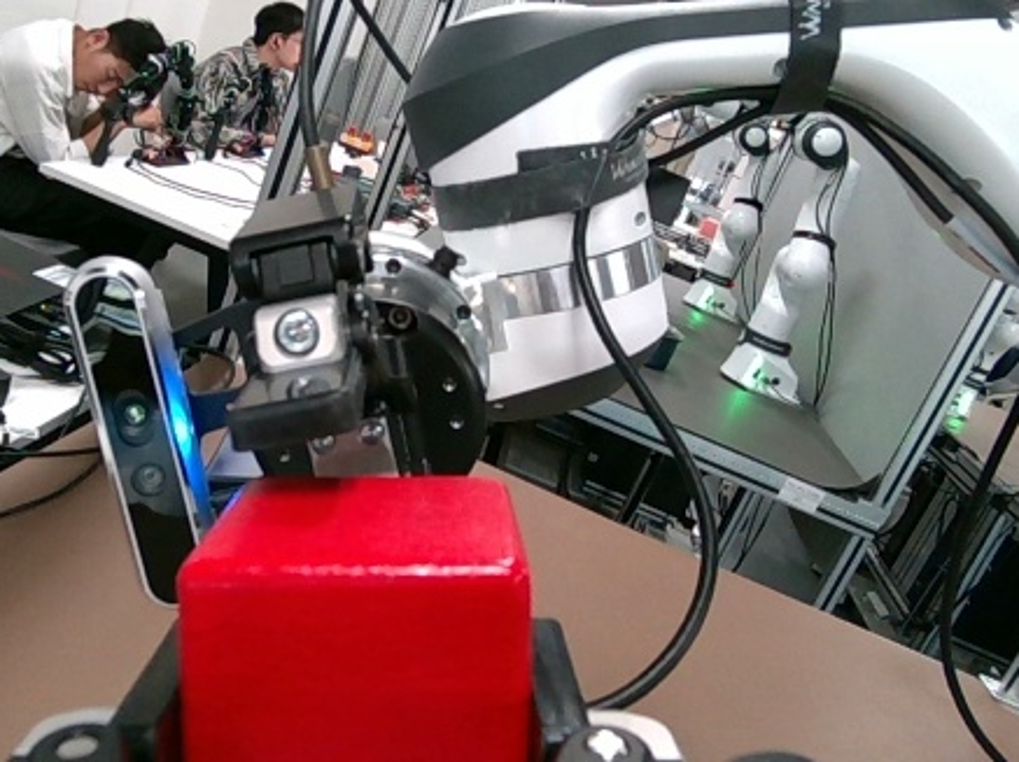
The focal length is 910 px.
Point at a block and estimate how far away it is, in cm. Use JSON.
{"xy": [353, 690], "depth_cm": 11.8}
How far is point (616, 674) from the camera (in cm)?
89.3
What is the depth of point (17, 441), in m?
0.89
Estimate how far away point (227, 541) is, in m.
0.12
